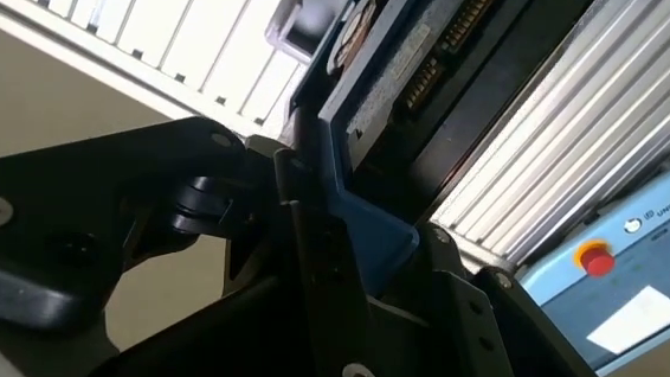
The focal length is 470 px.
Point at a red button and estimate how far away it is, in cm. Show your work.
Location: (597, 260)
Opposite edges: (588, 249), (607, 273)
Apparent size = sqrt((607 - 588)^2 + (273 - 249)^2) = 31 px
Actual size: about 3.0 cm
Distance = focal length * actual size / apparent size = 470 * 3.0 / 31 = 45.5 cm
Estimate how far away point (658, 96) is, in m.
0.446
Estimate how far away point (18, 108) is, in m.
1.187
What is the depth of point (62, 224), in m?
0.070
